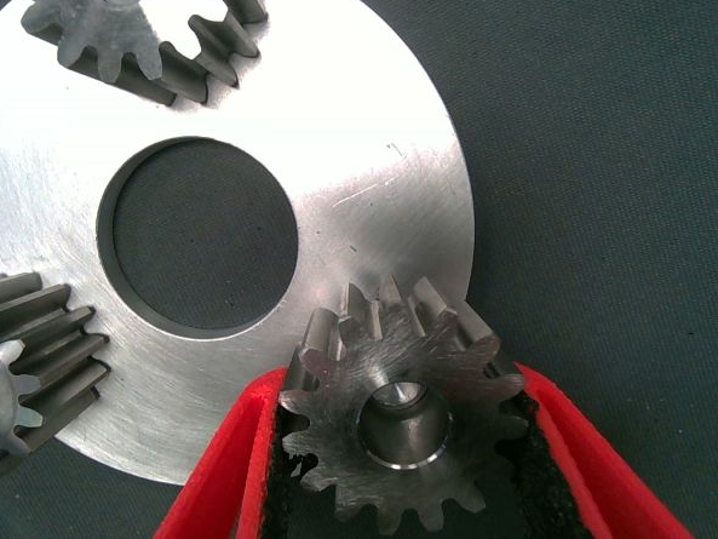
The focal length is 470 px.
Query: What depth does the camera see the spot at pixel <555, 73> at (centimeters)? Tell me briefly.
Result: 11.3 centimetres or so.
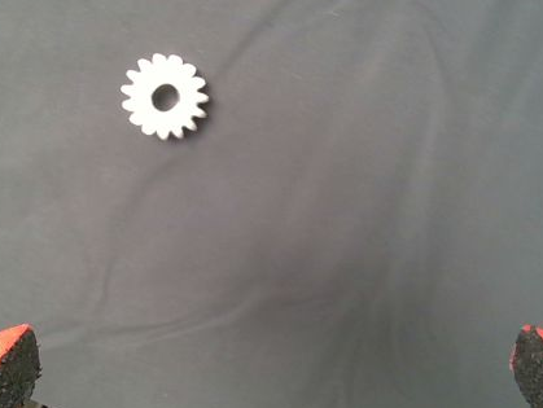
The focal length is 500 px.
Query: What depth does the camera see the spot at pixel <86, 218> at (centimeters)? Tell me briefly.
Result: 28.1 centimetres or so.
